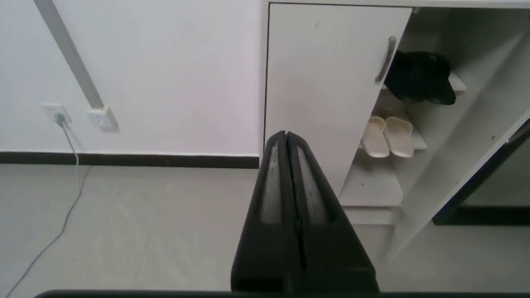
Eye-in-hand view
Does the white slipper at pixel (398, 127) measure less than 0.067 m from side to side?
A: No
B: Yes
A
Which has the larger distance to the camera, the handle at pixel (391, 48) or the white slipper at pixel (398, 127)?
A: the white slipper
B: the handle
A
